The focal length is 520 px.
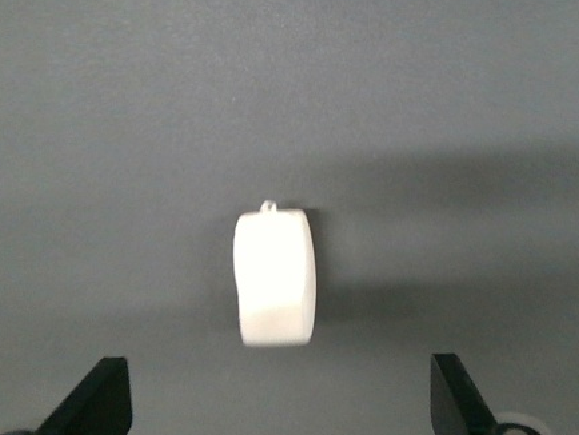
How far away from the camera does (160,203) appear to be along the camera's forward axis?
27.7 centimetres

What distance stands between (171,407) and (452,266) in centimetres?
17.8

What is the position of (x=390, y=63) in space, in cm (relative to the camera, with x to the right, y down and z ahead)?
(4.9, -7.5, 24.6)

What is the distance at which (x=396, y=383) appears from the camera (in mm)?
285

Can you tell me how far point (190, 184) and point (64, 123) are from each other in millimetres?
73

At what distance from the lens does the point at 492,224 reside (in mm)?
258

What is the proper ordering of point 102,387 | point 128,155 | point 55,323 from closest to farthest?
point 102,387 → point 128,155 → point 55,323

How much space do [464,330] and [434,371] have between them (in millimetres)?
141

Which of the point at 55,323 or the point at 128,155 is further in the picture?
the point at 55,323

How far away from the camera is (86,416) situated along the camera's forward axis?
5.08 inches

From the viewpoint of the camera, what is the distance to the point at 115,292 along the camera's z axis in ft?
0.958

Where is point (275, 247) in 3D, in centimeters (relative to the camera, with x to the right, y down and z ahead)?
(-0.6, 1.4, 24.1)

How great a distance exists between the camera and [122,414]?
0.152 metres

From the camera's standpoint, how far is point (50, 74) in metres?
0.267

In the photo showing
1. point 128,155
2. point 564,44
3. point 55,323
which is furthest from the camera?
point 55,323

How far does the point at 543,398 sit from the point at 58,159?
0.290 m

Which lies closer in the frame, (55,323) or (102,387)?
(102,387)

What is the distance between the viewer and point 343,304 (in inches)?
10.95

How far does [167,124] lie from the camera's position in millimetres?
266

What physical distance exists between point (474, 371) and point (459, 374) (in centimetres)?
15.8

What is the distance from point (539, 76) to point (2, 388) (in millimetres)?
343

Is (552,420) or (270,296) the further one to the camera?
(552,420)

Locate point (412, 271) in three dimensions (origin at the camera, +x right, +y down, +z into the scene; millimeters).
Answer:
(65, 28, 269)
